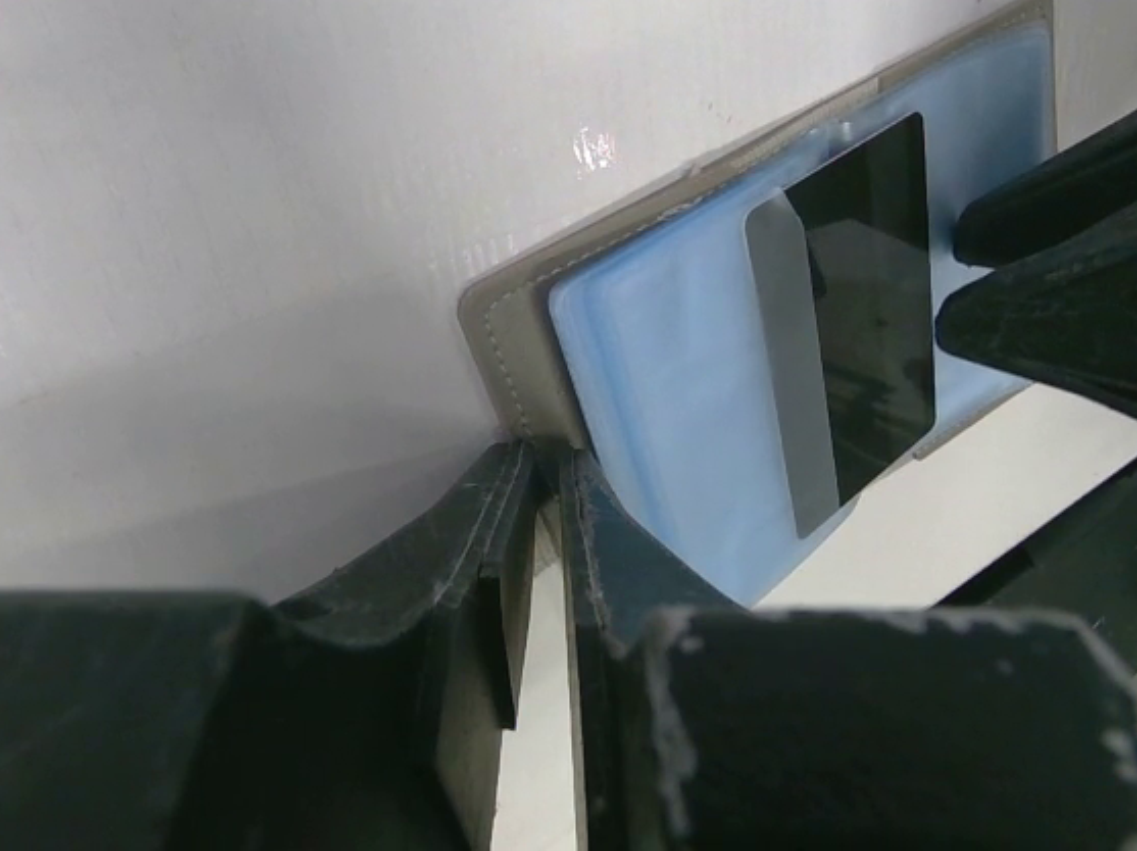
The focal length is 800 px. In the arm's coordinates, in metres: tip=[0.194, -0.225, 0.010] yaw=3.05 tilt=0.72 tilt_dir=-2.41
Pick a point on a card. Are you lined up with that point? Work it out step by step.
Card: pixel (866, 321)
Where the gripper would land, going straight down: (543, 455)
Offset right in the image ≈ 0.080 m
Offset up in the image ≈ 0.014 m
Image right, in the arm's axes = (cos(yaw), sin(yaw)) = (cos(3.05), sin(3.05)) = (-0.996, 0.091)
Image up, in the arm's axes = (-sin(yaw), cos(yaw)) = (-0.091, -0.996)
Move = offset right * image right + offset up * image up = 0.080 * (-0.996, 0.091) + 0.014 * (-0.091, -0.996) = (-0.081, -0.007) m
Target = tip + move = (0.194, -0.225) + (-0.081, -0.007) = (0.113, -0.232) m
Length of the move = sqrt((-0.081)^2 + (-0.007)^2) = 0.081 m
Lined up (within 0.02 m)? 0.081 >= 0.02, so no
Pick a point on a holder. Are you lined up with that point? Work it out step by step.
Holder: pixel (672, 382)
Where the gripper would land, going straight down: (543, 455)
Offset right in the image ≈ 0.024 m
Offset up in the image ≈ 0.012 m
Image right, in the arm's axes = (cos(yaw), sin(yaw)) = (cos(3.05), sin(3.05)) = (-0.996, 0.091)
Image up, in the arm's axes = (-sin(yaw), cos(yaw)) = (-0.091, -0.996)
Move = offset right * image right + offset up * image up = 0.024 * (-0.996, 0.091) + 0.012 * (-0.091, -0.996) = (-0.025, -0.010) m
Target = tip + move = (0.194, -0.225) + (-0.025, -0.010) = (0.169, -0.235) m
Length of the move = sqrt((-0.025)^2 + (-0.010)^2) = 0.027 m
Lined up (within 0.02 m)? 0.027 >= 0.02, so no
